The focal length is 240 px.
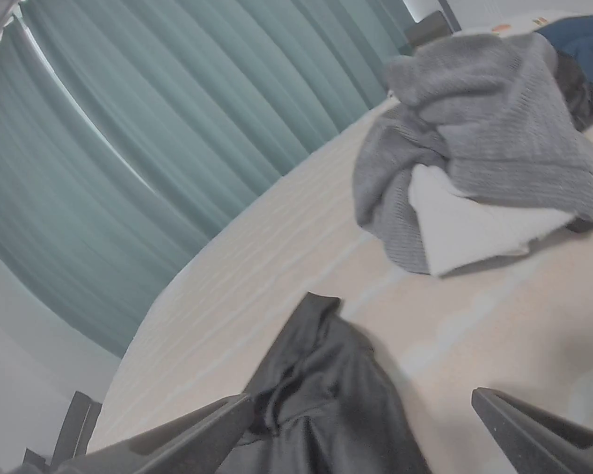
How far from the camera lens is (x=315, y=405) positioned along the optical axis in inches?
4.84

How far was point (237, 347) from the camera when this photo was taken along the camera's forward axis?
275 millimetres

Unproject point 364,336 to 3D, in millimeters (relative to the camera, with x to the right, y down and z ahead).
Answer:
(46, 70, 155)

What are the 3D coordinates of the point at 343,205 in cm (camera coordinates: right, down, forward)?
(6.8, -4.7, 35.9)

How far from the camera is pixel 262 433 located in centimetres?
13.3

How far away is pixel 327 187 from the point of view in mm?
482

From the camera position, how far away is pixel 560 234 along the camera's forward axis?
0.319 feet

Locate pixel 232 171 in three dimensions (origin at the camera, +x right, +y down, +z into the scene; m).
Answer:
(-0.356, -0.363, 1.360)

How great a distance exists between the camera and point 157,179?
1352mm

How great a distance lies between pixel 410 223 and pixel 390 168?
6.1 cm

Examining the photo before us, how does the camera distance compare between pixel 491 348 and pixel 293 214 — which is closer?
pixel 491 348

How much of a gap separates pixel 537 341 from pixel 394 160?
0.174 meters

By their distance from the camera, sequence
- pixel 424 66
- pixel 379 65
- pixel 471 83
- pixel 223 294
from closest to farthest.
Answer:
pixel 471 83
pixel 424 66
pixel 223 294
pixel 379 65

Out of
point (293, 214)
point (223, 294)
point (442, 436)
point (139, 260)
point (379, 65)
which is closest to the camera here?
point (442, 436)

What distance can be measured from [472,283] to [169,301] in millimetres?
985

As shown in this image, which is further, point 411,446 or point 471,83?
point 471,83

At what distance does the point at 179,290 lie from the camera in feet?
2.825

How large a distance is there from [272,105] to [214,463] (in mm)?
1391

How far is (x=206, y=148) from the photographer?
4.271 feet

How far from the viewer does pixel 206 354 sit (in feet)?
1.059

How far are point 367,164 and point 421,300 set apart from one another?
0.144 meters

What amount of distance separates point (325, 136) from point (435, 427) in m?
1.376

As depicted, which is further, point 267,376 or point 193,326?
point 193,326
